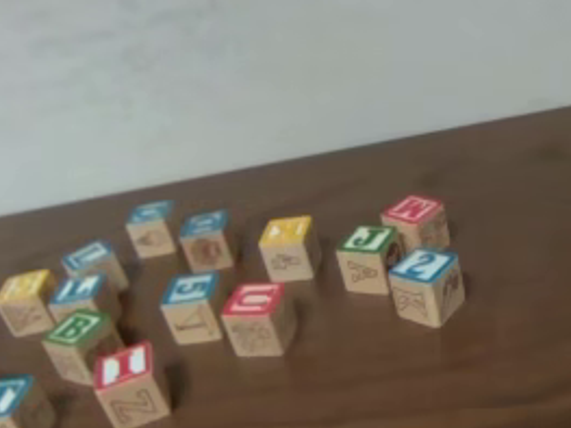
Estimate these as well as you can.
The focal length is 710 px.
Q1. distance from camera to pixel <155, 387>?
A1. 0.367 m.

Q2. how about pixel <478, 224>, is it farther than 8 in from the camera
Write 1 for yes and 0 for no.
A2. 1

